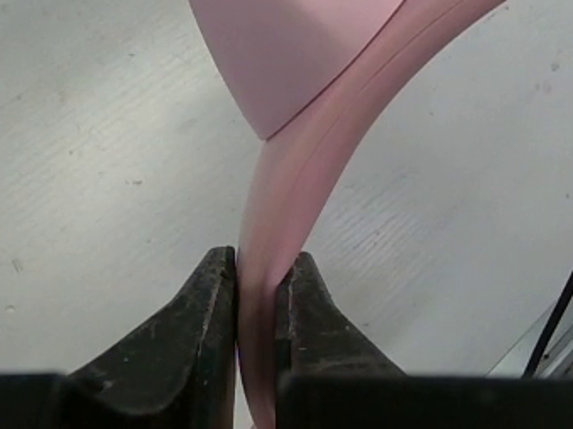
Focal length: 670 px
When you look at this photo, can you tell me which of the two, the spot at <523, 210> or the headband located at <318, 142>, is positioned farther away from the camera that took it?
spot at <523, 210>

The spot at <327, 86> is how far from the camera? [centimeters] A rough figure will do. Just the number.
11

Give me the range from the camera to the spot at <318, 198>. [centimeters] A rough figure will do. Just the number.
12

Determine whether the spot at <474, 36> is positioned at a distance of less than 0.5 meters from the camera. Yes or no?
yes

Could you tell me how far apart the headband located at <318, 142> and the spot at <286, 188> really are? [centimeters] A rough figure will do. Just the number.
1

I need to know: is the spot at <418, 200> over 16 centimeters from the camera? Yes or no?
yes

